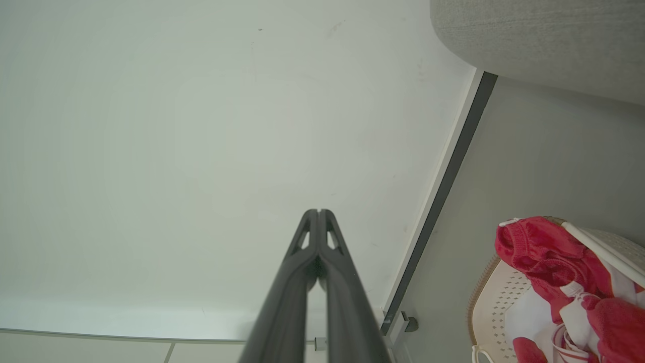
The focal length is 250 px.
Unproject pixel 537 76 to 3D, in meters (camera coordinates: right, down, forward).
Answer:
(0.233, -0.135, 0.254)

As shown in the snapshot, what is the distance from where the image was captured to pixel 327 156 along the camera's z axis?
2.284 feet

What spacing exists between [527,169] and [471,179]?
0.17 m

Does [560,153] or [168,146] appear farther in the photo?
[168,146]

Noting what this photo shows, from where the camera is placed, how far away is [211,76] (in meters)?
0.57

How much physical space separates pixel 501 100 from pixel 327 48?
446mm

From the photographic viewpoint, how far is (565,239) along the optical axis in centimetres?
30.2

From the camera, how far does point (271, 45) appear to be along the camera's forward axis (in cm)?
54.3

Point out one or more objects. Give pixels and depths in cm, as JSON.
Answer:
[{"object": "clothing", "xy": [549, 252], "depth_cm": 32.2}]

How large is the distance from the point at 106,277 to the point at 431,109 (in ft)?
4.07

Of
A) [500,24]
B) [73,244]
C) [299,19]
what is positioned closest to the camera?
[500,24]

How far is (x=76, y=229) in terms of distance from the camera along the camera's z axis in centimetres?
76.2

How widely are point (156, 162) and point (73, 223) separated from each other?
0.39 meters

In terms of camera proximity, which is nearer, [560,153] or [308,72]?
[560,153]

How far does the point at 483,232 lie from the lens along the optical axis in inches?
25.07

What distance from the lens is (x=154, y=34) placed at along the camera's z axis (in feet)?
1.68

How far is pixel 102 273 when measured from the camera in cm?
87.6

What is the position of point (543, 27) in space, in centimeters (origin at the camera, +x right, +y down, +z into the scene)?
(17.4, -13.6, 18.1)
